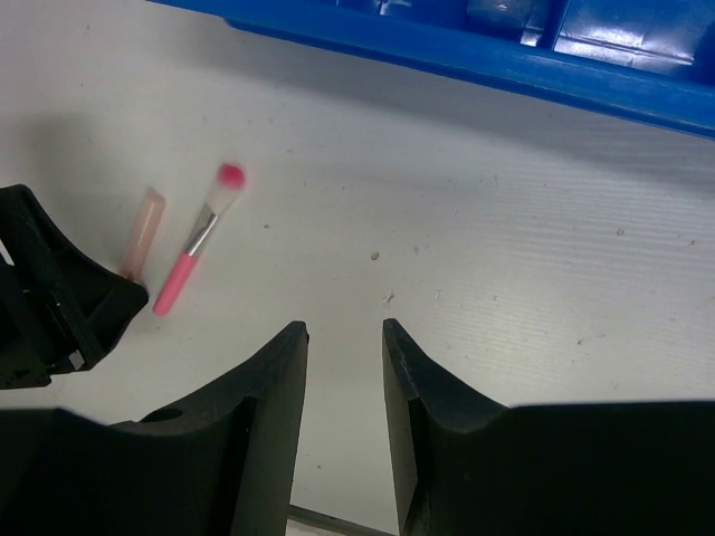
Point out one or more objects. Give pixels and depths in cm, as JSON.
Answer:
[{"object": "brush", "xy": [196, 240], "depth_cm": 28.2}, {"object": "stick", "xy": [140, 235], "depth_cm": 29.9}]

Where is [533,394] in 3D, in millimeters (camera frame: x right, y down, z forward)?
(102, 72, 257)

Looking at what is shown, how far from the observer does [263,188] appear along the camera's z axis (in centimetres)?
26.5

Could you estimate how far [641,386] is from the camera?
24.0cm

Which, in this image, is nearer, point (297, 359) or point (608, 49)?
point (297, 359)

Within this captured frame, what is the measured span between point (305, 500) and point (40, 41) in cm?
36.1

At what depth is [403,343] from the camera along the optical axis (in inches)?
4.57

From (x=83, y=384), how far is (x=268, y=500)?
0.347 m

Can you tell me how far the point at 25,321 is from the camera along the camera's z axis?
211 mm

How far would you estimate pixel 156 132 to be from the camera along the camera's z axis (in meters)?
0.274

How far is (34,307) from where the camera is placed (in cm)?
21.7

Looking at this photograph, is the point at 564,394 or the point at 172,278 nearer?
the point at 564,394

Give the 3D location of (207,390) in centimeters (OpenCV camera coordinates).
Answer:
(-3.0, 2.4, 8.8)

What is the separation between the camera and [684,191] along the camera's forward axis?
20.8 centimetres

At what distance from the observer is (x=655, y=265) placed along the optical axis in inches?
8.67

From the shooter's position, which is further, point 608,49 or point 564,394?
point 564,394

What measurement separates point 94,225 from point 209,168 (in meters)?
0.105

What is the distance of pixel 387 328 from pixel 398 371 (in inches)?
1.30
